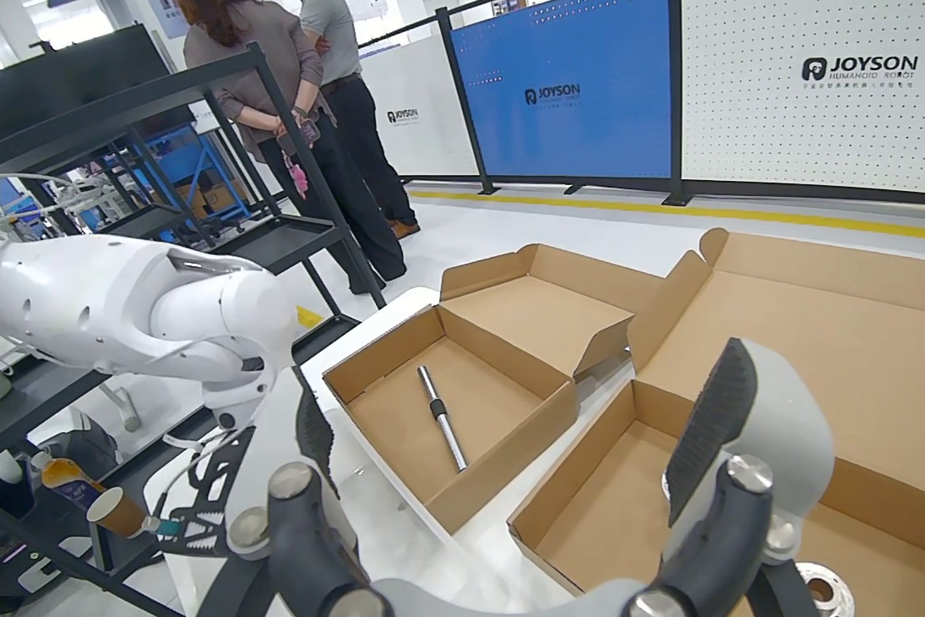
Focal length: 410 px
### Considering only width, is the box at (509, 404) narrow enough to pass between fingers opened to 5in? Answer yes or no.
no

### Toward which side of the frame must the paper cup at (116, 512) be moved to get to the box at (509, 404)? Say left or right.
right

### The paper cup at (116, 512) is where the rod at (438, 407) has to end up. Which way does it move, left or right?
left

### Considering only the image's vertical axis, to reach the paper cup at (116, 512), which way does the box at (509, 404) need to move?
down

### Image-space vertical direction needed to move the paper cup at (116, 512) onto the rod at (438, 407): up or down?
up

